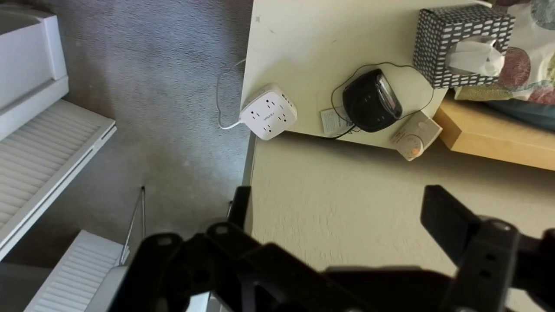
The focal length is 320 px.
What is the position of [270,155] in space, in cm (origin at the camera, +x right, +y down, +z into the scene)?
(-2.3, -0.6, 76.3)

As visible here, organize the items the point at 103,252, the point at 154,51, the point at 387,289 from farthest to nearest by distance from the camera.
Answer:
1. the point at 103,252
2. the point at 154,51
3. the point at 387,289

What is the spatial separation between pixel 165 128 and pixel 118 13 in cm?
55.0

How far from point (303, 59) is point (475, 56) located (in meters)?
0.32

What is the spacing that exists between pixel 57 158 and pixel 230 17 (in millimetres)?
915

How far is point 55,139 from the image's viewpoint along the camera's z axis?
4.491ft

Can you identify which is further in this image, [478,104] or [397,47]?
[478,104]

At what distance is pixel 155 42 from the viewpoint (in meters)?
1.37

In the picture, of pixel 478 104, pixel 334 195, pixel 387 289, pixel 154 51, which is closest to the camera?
pixel 387 289

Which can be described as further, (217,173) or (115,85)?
(217,173)

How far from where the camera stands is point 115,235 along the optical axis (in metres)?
2.12

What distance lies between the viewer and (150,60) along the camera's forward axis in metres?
1.41

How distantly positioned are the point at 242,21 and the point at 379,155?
2.785 feet

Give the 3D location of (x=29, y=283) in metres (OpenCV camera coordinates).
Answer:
(-1.734, 0.873, 2.211)

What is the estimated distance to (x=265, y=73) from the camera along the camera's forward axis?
2.327 ft

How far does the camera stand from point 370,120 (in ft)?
2.42

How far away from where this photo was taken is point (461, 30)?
0.53m

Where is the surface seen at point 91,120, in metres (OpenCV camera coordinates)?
(-0.907, -0.182, 1.532)

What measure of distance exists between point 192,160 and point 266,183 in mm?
1161

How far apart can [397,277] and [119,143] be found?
1.82m

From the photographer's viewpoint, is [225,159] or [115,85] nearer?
[115,85]

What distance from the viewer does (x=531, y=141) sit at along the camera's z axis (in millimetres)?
727

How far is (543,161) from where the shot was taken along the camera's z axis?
2.433ft
